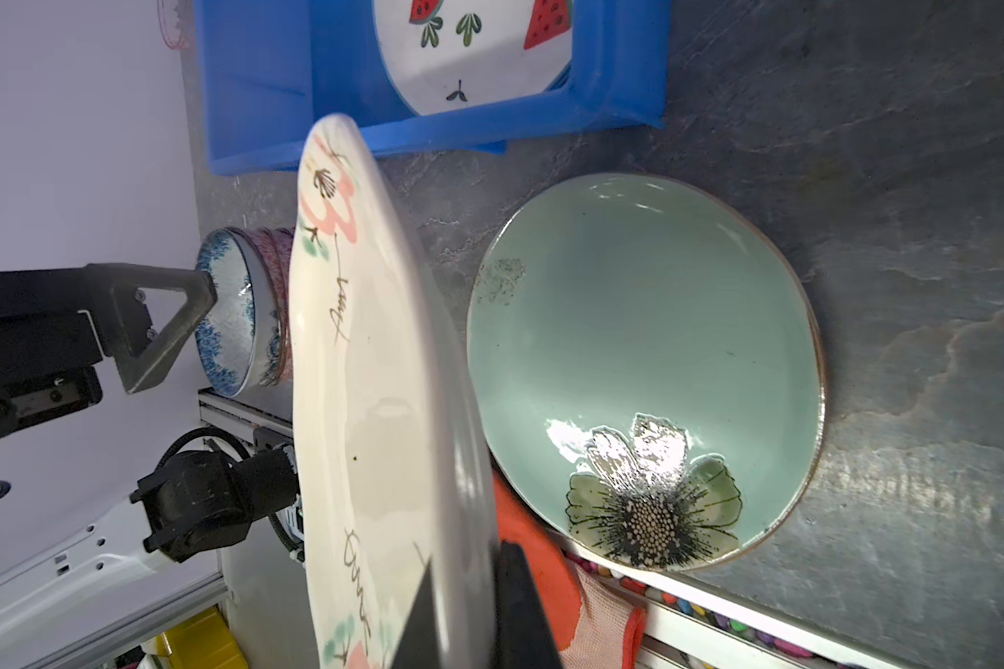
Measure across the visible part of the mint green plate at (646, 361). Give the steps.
Actual size ≈ 19.2 cm
Edges: (645, 176), (645, 569)
Size in the image = 569 − 176 = 393 px
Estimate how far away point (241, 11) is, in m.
0.401
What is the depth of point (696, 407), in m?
0.242
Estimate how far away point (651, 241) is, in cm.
24.8
